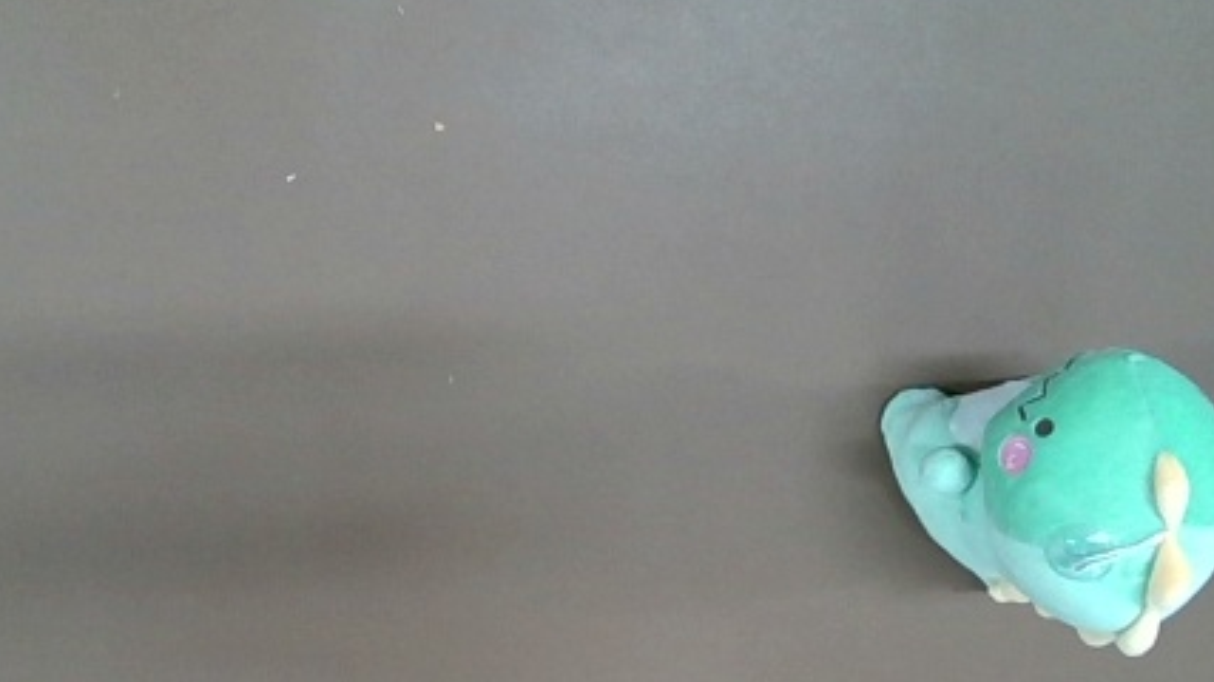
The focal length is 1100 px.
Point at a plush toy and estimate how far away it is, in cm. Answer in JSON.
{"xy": [1081, 487], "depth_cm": 45.6}
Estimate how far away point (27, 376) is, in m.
0.61
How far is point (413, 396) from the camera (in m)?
0.61
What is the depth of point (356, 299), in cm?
60.1
